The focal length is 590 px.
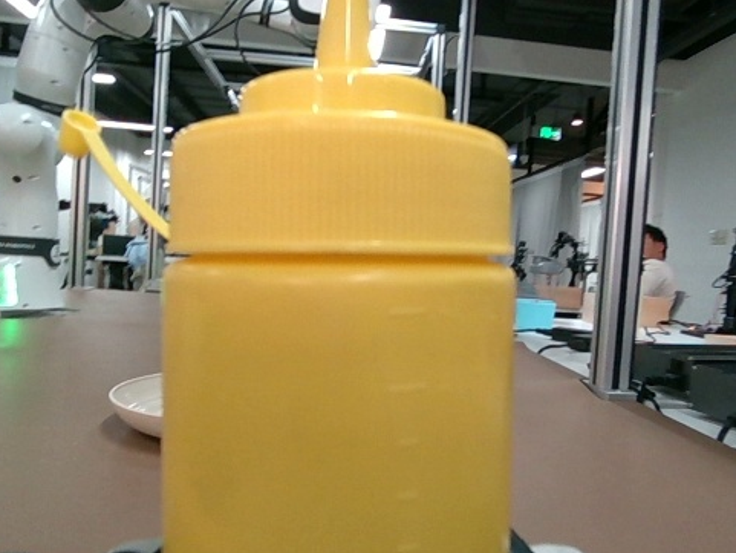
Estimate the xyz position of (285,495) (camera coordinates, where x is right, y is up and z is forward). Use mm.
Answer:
(-12, -32, 86)

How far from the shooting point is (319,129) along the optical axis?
8.6 cm

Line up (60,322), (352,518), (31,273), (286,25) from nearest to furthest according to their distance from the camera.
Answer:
1. (352,518)
2. (60,322)
3. (31,273)
4. (286,25)

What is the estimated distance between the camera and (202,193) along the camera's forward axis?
0.305 ft

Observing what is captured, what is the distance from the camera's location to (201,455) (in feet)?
0.301

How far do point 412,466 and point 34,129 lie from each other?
4.199ft

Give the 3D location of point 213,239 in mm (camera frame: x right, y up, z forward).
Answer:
(-23, 6, 91)

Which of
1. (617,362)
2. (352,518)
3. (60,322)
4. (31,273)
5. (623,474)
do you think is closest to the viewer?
(352,518)

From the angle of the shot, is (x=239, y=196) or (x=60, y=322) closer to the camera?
(x=239, y=196)

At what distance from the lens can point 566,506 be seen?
374mm

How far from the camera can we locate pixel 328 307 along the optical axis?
0.085m

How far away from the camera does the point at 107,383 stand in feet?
2.103

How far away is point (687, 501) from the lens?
0.389 metres

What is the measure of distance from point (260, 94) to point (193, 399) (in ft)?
0.169

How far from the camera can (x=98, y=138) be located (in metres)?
0.221

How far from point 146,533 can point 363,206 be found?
29.2 centimetres

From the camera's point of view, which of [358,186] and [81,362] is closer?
[358,186]

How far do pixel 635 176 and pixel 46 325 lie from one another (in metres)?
0.965

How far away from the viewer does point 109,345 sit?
2.902 feet

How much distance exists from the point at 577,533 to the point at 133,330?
88.5 centimetres

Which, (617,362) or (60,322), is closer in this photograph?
(617,362)

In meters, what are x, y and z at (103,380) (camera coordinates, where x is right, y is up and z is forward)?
(-0.288, -0.114, 0.657)

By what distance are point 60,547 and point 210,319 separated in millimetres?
271
